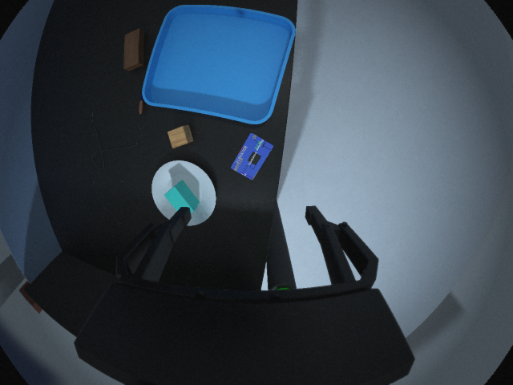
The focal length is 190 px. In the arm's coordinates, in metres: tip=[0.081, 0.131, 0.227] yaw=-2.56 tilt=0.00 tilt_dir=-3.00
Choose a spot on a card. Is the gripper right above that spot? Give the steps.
Card: pixel (252, 156)
Spot straight below the gripper: (252, 160)
Error right in the image ≈ 0.000 m
Error up in the image ≈ 0.009 m
Image right, in the arm's axes = (cos(yaw), sin(yaw)) = (cos(-2.56), sin(-2.56)) = (-0.836, -0.549)
Image up, in the arm's axes = (-sin(yaw), cos(yaw)) = (0.549, -0.836)
Move = error right × image right + error up × image up = 0.000 × (-0.836, -0.549) + 0.009 × (0.549, -0.836) = (0.005, -0.008) m
New position = tip + move = (0.081, 0.131) + (0.005, -0.008) = (0.086, 0.123) m
Distance to move = √(0.005² + (-0.008)²) = 0.009 m
Lined up (within 0.02 m)? 0.009 < 0.02, so yes
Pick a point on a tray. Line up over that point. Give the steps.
Tray: pixel (219, 62)
Spot straight below the gripper: (252, 160)
Error right in the image ≈ -0.062 m
Error up in the image ≈ 0.210 m
Image right, in the arm's axes = (cos(yaw), sin(yaw)) = (cos(-2.56), sin(-2.56)) = (-0.836, -0.549)
Image up, in the arm's axes = (-sin(yaw), cos(yaw)) = (0.549, -0.836)
Move = error right × image right + error up × image up = -0.062 × (-0.836, -0.549) + 0.210 × (0.549, -0.836) = (0.167, -0.142) m
New position = tip + move = (0.081, 0.131) + (0.167, -0.142) = (0.248, -0.011) m
Distance to move = √(0.167² + (-0.142)²) = 0.219 m
Lined up before the move (within 0.02 m)? 0.219 ≥ 0.02, so no
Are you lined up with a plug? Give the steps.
Plug: pixel (141, 104)
Spot straight below the gripper: (252, 160)
Error right in the image ≈ -0.240 m
Error up in the image ≈ 0.143 m
Image right, in the arm's axes = (cos(yaw), sin(yaw)) = (cos(-2.56), sin(-2.56)) = (-0.836, -0.549)
Image up, in the arm's axes = (-sin(yaw), cos(yaw)) = (0.549, -0.836)
Move = error right × image right + error up × image up = -0.240 × (-0.836, -0.549) + 0.143 × (0.549, -0.836) = (0.279, 0.012) m
New position = tip + move = (0.081, 0.131) + (0.279, 0.012) = (0.360, 0.143) m
Distance to move = √(0.279² + 0.012²) = 0.279 m
Lined up (within 0.02 m)? 0.279 ≥ 0.02, so no
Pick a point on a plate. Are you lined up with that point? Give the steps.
Plate: pixel (194, 184)
Spot straight below the gripper: (252, 160)
Error right in the image ≈ -0.130 m
Error up in the image ≈ -0.046 m
Image right, in the arm's axes = (cos(yaw), sin(yaw)) = (cos(-2.56), sin(-2.56)) = (-0.836, -0.549)
Image up, in the arm's axes = (-sin(yaw), cos(yaw)) = (0.549, -0.836)
Move = error right × image right + error up × image up = -0.130 × (-0.836, -0.549) + (-0.046) × (0.549, -0.836) = (0.083, 0.110) m
New position = tip + move = (0.081, 0.131) + (0.083, 0.110) = (0.164, 0.241) m
Distance to move = √(0.083² + 0.110²) = 0.138 m
Lined up (within 0.02 m)? 0.138 ≥ 0.02, so no
